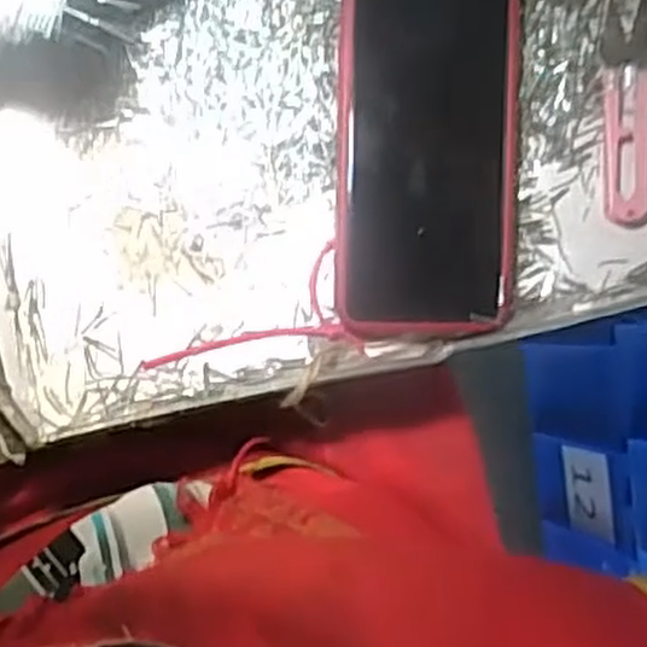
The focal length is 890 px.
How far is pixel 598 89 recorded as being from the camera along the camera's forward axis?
42.6 centimetres

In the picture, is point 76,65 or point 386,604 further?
point 76,65

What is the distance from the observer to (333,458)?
16.82 inches

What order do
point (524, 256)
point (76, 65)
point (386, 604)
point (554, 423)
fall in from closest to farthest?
point (386, 604)
point (76, 65)
point (524, 256)
point (554, 423)

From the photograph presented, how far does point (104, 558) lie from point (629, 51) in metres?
0.323

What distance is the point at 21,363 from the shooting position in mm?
367

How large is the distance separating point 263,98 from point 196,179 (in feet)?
0.150

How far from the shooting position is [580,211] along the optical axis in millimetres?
427

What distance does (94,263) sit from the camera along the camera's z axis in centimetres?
37.4

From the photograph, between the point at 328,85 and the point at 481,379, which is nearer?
the point at 328,85

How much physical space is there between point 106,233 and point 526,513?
35.13 inches

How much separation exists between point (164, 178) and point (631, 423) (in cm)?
65.6

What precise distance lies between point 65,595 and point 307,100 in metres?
0.227

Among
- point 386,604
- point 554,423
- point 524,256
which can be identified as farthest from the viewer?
point 554,423

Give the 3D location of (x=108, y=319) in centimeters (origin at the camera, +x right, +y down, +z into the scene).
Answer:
(-9.3, -0.2, 37.6)

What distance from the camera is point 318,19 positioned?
0.393 metres

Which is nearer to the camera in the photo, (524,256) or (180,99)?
(180,99)

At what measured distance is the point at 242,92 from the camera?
38.7cm

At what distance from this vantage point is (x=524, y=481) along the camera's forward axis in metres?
1.145

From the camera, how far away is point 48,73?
0.370 metres

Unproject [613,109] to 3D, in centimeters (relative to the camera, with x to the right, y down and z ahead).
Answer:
(13.0, -9.7, 42.7)

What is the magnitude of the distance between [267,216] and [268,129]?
0.037 metres

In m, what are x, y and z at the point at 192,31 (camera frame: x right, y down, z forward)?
(-0.057, -0.124, 0.380)
